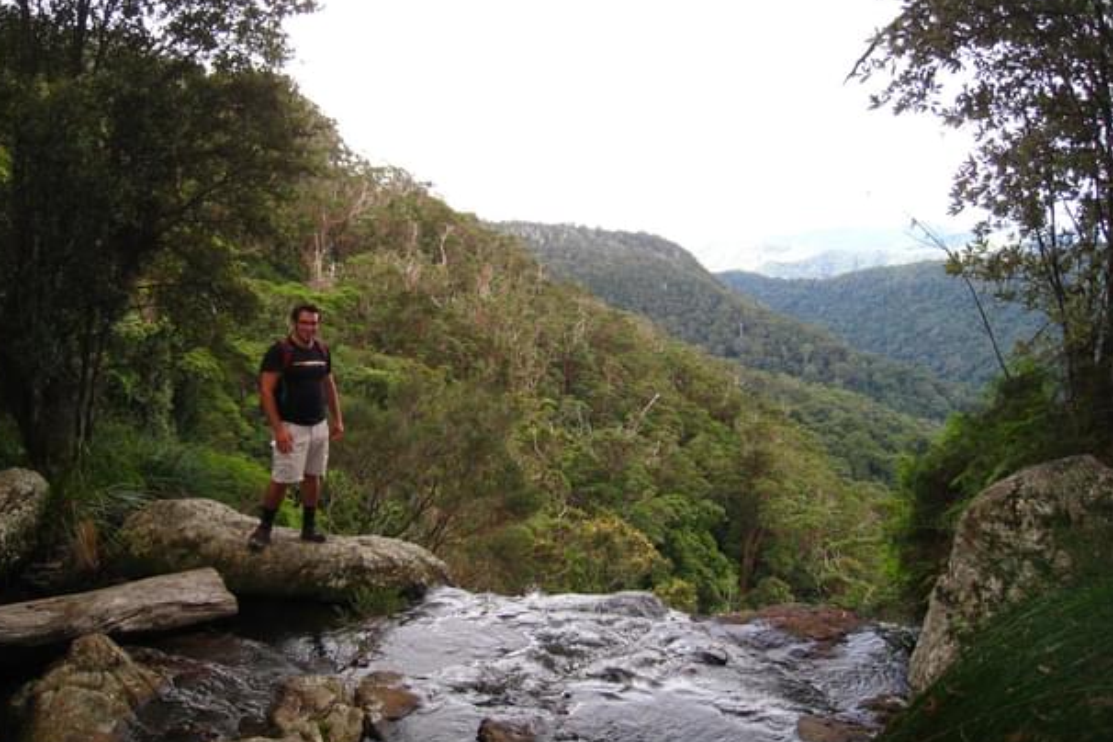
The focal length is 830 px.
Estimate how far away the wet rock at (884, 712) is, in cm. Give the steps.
Edge pixels: (861, 707), (905, 707)
True size: about 32.6 cm
Apparent size = 905 - 861 = 44 px
Depth = focal length * true size / apparent size = 830 * 32.6 / 44 = 615.0 cm
